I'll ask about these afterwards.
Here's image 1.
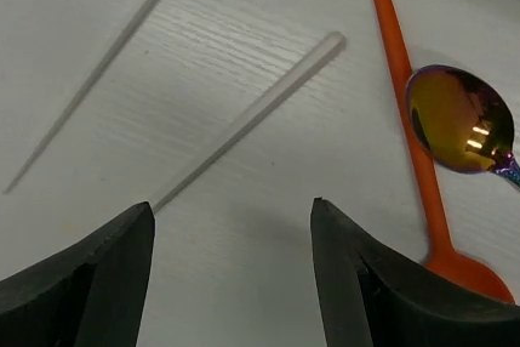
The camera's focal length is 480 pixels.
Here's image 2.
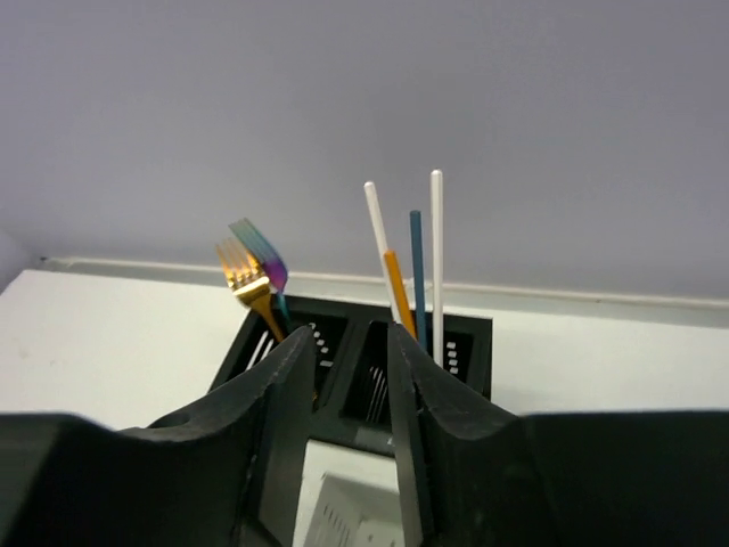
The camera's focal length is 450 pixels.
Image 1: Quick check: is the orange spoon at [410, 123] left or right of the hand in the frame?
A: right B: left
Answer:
A
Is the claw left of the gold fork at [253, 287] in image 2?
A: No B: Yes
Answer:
A
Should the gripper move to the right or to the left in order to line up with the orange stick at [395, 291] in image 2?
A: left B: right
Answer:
B
